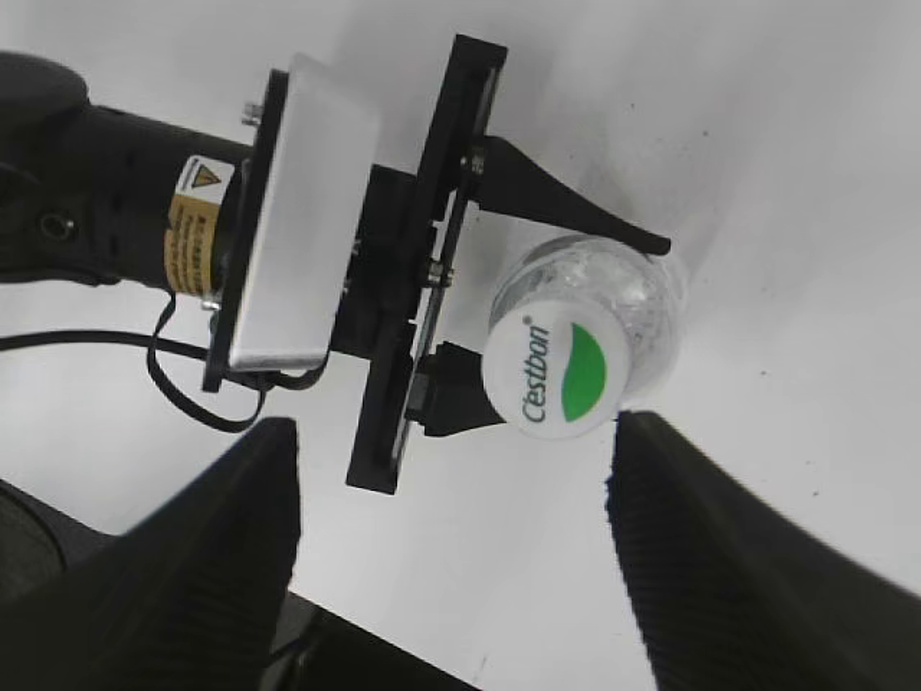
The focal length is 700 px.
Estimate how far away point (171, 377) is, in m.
0.38
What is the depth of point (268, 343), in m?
0.16
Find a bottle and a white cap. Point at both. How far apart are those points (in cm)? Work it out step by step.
Bottle: at (583, 317), depth ≈ 14.5 cm
White cap: at (557, 359), depth ≈ 14.6 cm
Difference across the image ≈ 1.0 cm
Depth difference = 14.6 - 14.5 = 0.1 cm
Straight-line distance = √(difference across the image² + depth difference²) = √(1.0² + 0.1²) = 1.0 cm
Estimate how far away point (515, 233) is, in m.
0.32
